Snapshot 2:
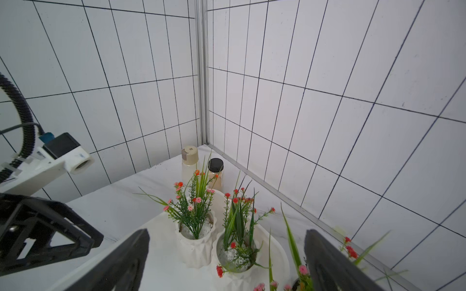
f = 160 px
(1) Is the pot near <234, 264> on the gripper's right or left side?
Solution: Right.
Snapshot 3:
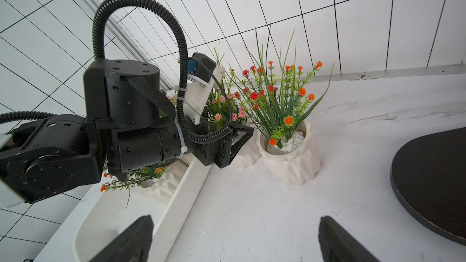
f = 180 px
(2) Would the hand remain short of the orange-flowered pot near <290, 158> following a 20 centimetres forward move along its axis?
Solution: Nope.
